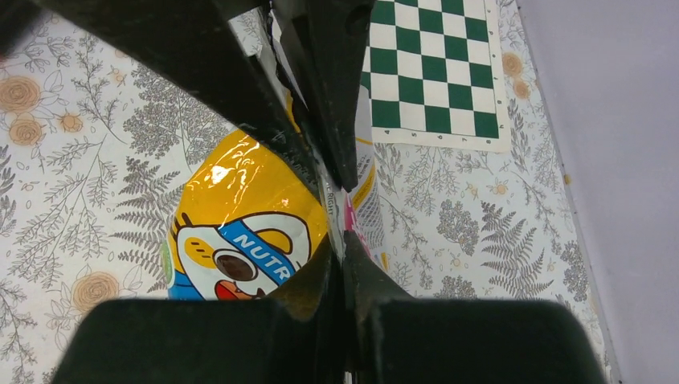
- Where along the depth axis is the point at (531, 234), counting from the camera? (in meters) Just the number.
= 0.463
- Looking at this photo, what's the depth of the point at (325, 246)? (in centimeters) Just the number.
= 12.2
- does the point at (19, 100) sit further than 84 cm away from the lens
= no
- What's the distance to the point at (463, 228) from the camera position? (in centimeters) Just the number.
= 44.0
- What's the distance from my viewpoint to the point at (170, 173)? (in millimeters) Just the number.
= 370
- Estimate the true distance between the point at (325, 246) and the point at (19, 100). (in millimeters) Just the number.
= 405
